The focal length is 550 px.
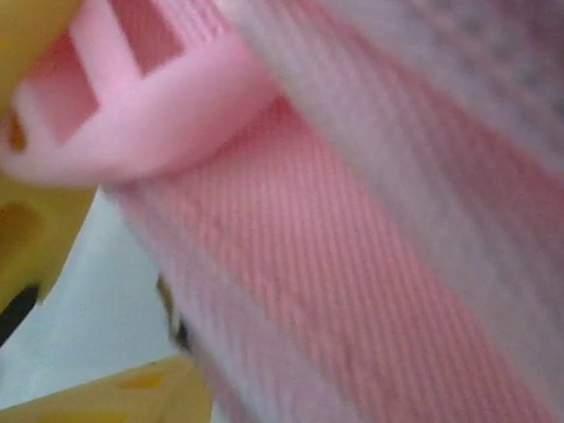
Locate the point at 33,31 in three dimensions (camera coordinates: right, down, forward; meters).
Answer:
(-0.025, -0.018, 0.055)

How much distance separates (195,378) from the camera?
87 millimetres

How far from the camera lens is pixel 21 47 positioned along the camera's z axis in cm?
5.4

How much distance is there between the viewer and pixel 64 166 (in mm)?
59

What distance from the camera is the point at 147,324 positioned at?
195mm

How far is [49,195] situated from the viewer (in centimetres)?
6.6

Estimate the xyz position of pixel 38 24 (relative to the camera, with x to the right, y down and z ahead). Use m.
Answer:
(-0.024, -0.019, 0.055)

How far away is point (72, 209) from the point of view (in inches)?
2.78

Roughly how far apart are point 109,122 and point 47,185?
0.034ft

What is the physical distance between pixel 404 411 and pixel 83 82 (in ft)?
0.158

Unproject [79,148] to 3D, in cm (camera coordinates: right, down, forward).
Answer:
(-2.1, -0.7, 5.9)

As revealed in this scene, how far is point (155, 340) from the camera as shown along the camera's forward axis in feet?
0.621

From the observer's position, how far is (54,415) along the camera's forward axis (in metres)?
0.075

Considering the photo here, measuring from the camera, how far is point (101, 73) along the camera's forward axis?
2.32 inches
